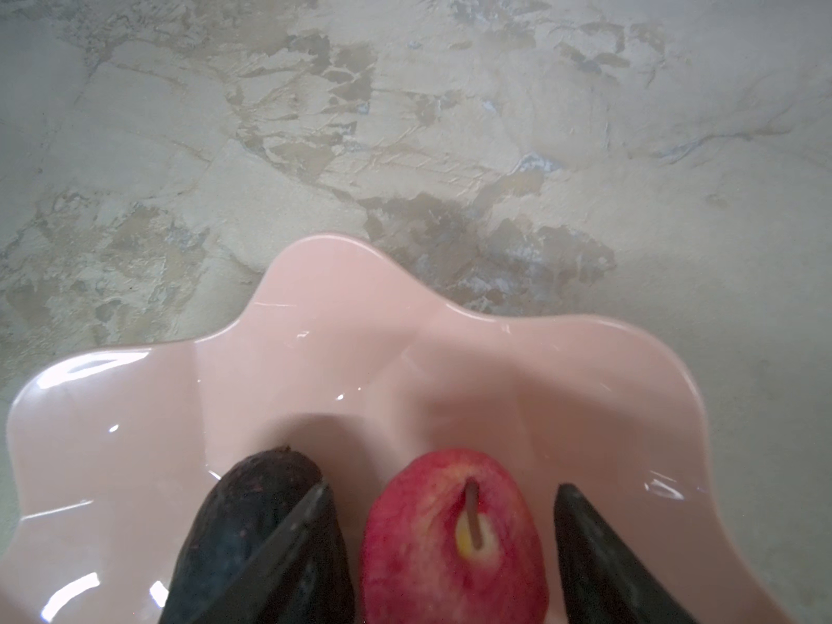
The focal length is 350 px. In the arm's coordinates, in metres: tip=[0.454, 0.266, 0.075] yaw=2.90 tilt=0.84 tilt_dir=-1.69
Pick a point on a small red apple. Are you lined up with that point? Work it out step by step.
Small red apple: pixel (451, 555)
Where the gripper would land if lowered vertically: (440, 510)
Error right in the picture ≈ 0.004 m
Error up in the picture ≈ -0.008 m
Picture right, in the arm's axes = (cos(yaw), sin(yaw)) = (cos(2.90), sin(2.90)) = (-0.971, 0.239)
Picture up, in the arm's axes = (-sin(yaw), cos(yaw)) = (-0.239, -0.971)
Move = error right × picture right + error up × picture up = 0.004 × (-0.971, 0.239) + (-0.008) × (-0.239, -0.971) = (-0.002, 0.009) m
New position = tip + move = (0.454, 0.266) + (-0.002, 0.009) = (0.452, 0.275) m
Length of the move = √((-0.002)² + 0.009²) = 0.009 m
Lined up (within 0.02 m)? 0.009 < 0.02, so yes
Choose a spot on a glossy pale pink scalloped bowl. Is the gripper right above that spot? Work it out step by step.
Glossy pale pink scalloped bowl: pixel (353, 368)
Where the gripper would land if lowered vertically: (440, 510)
Error right in the picture ≈ -0.033 m
Error up in the picture ≈ 0.040 m
Picture right, in the arm's axes = (cos(yaw), sin(yaw)) = (cos(2.90), sin(2.90)) = (-0.971, 0.239)
Picture up, in the arm's axes = (-sin(yaw), cos(yaw)) = (-0.239, -0.971)
Move = error right × picture right + error up × picture up = -0.033 × (-0.971, 0.239) + 0.040 × (-0.239, -0.971) = (0.022, -0.047) m
New position = tip + move = (0.454, 0.266) + (0.022, -0.047) = (0.476, 0.219) m
Length of the move = √(0.022² + (-0.047)²) = 0.052 m
Lined up (within 0.02 m)? 0.052 ≥ 0.02, so no
